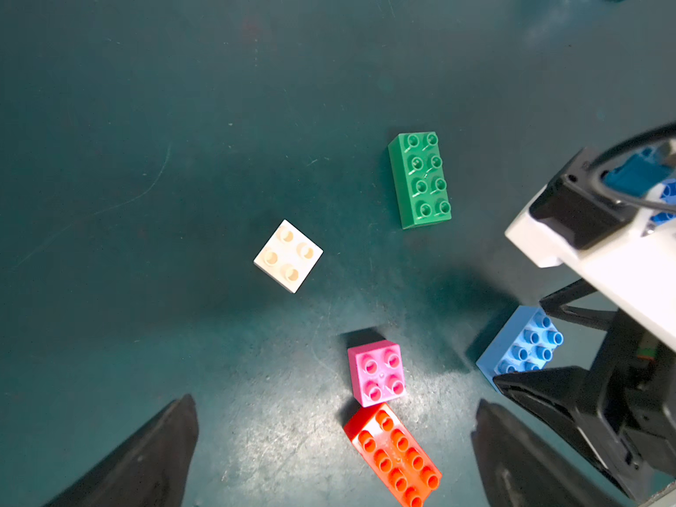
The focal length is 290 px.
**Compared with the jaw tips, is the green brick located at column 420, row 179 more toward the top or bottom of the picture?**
Top.

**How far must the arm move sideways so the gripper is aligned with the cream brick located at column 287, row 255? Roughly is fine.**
3cm to the left.

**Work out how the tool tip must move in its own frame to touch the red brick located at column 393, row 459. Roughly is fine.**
4cm to the right / 11cm down / 5cm forward.

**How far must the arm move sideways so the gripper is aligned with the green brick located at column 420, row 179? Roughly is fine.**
6cm to the right.

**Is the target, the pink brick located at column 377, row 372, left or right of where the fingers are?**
Right.

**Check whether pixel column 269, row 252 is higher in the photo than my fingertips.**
Yes.

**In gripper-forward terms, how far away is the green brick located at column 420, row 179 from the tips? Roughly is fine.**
15cm.

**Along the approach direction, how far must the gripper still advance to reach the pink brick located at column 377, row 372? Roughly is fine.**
7cm.

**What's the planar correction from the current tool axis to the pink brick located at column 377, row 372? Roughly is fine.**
3cm to the right / 6cm down.

